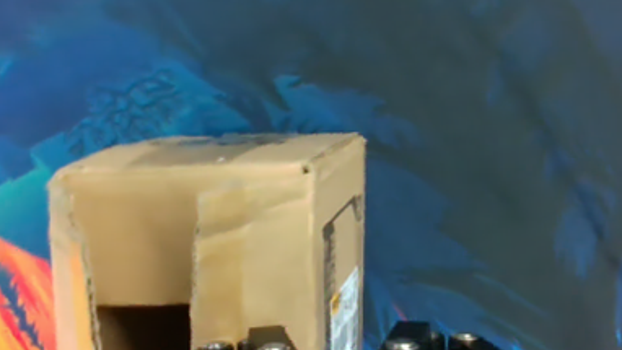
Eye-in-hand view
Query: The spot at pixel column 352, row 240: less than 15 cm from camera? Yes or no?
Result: No.
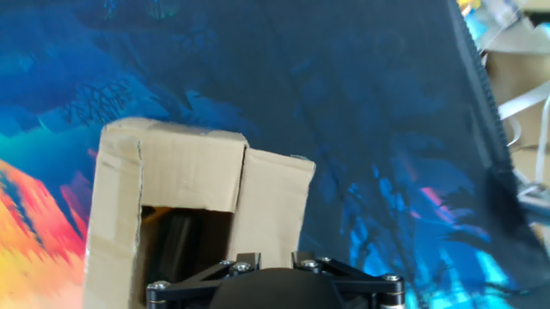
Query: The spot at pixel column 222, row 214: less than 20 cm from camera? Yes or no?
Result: No.
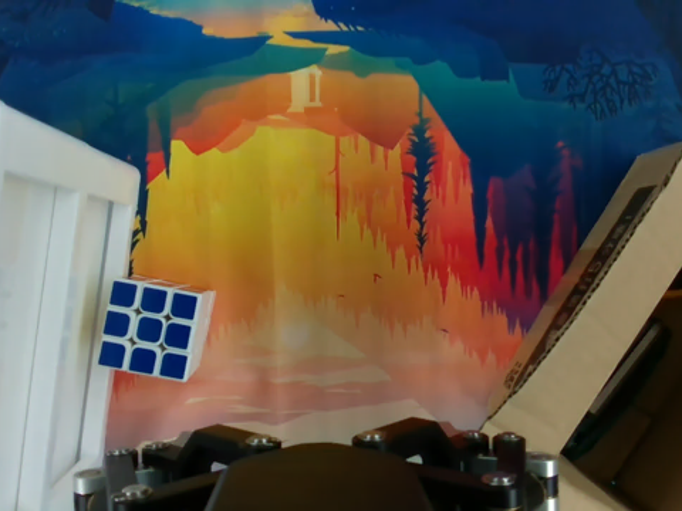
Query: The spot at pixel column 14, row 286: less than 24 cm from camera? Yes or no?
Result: No.
